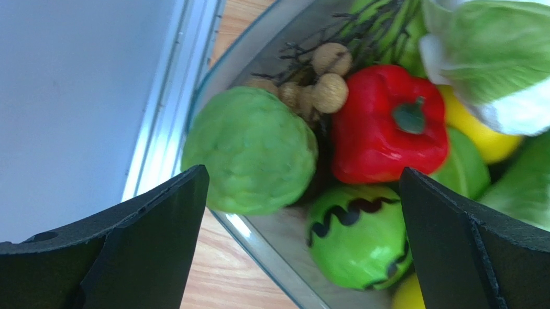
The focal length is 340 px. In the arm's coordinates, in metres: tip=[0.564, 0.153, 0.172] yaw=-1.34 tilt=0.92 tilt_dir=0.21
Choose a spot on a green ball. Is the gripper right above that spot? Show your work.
Green ball: pixel (250, 150)
Spot straight below the gripper: (302, 172)
Gap right in the image ≈ -0.026 m
Gap up in the image ≈ 0.011 m
Image right, in the arm's axes = (cos(yaw), sin(yaw)) = (cos(-1.34), sin(-1.34)) = (0.229, -0.973)
Image up, in the arm's axes = (-sin(yaw), cos(yaw)) = (0.973, 0.229)
Move = gap right × image right + gap up × image up = -0.026 × (0.229, -0.973) + 0.011 × (0.973, 0.229) = (0.005, 0.028) m
Target = tip + move = (0.564, 0.153) + (0.005, 0.028) = (0.569, 0.181) m
Length of the move = √(0.005² + 0.028²) = 0.028 m
Lined up (within 0.02 m)? 0.028 ≥ 0.02, so no
